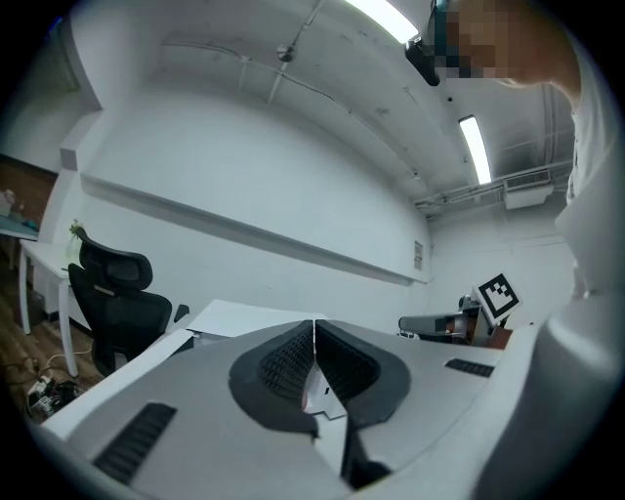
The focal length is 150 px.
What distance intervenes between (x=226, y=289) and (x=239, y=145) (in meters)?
1.342

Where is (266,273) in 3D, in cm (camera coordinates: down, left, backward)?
(22.5, 43.2, -133.7)

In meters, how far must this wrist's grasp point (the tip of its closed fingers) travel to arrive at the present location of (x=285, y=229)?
1.248

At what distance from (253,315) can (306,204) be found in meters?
1.230

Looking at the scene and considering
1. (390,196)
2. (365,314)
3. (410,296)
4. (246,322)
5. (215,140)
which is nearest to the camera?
(246,322)

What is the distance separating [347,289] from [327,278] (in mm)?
332

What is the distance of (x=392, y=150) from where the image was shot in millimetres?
1678

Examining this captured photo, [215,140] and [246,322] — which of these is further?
[215,140]

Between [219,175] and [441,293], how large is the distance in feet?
13.477

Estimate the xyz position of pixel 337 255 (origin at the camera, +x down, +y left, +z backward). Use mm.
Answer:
(60, -279, -1626)

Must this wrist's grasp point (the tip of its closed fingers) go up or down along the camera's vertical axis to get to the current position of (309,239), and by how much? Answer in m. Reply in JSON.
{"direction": "up", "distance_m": 0.152}

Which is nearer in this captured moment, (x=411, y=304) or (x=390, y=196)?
(x=390, y=196)

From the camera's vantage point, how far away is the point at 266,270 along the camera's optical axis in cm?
134.0

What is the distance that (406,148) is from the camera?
5.890 ft

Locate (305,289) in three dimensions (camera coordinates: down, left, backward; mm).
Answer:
(414, 75, -1510)

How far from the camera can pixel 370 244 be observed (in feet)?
6.038

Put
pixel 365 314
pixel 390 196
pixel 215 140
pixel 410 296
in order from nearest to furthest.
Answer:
pixel 215 140
pixel 365 314
pixel 390 196
pixel 410 296

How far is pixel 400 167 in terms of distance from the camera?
201.1cm

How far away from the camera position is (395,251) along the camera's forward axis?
6.961ft

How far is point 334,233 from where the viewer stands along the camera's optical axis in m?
1.568

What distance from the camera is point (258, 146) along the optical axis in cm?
123.1

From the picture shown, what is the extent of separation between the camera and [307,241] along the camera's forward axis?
1.403 meters

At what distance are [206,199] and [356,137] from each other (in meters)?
2.005

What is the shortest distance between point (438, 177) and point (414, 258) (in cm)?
159.6

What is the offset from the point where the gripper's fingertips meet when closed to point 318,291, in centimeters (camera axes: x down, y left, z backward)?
(40.3, -6.3, -147.4)

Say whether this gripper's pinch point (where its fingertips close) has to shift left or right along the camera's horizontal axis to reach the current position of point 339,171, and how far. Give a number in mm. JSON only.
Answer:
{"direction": "right", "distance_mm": 329}

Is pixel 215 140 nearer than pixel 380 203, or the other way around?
pixel 215 140
